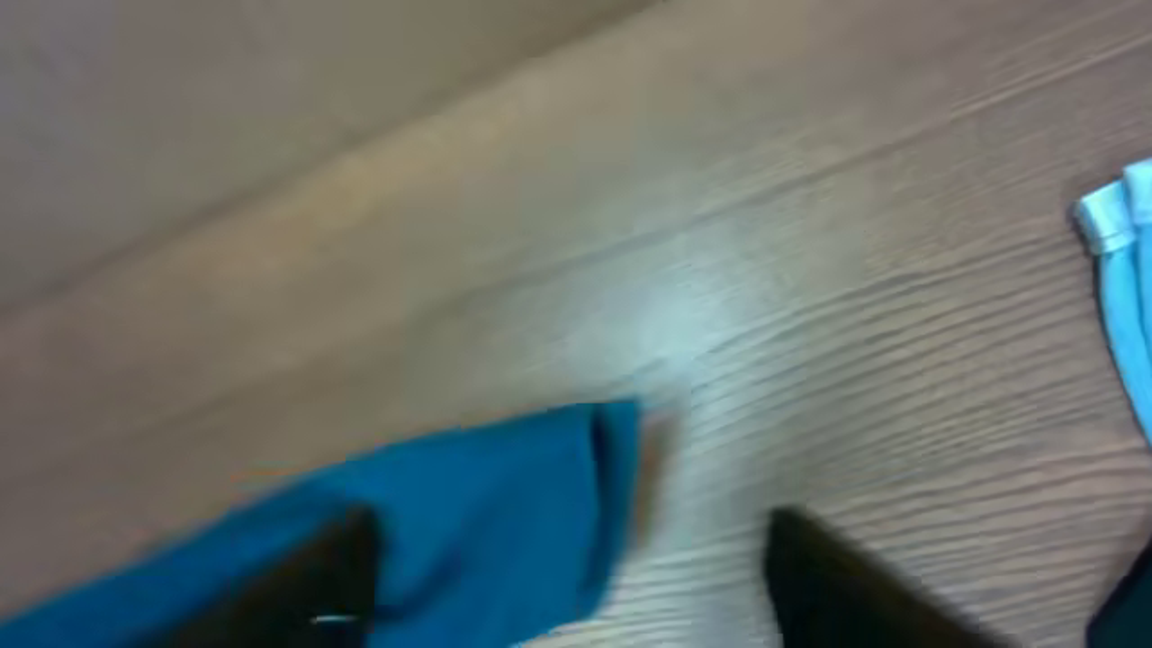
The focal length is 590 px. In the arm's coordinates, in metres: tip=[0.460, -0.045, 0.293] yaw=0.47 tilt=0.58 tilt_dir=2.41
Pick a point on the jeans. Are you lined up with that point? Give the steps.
Jeans: pixel (1124, 252)
Where the gripper would land: (676, 421)
Gap right in the image ≈ 0.253 m
Gap up in the image ≈ 0.101 m
Image right, in the arm's axes = (cos(yaw), sin(yaw)) = (cos(0.47), sin(0.47)) = (0.892, 0.453)
Image up, in the arm's axes = (-sin(yaw), cos(yaw)) = (-0.453, 0.892)
Move = gap right * image right + gap up * image up = 0.253 * (0.892, 0.453) + 0.101 * (-0.453, 0.892) = (0.180, 0.205) m
New position = tip + move = (0.460, -0.045) + (0.180, 0.205) = (0.640, 0.160) m
Distance to move = sqrt(0.180^2 + 0.205^2) = 0.273 m
Lined up (within 0.02 m)? 0.273 >= 0.02, so no
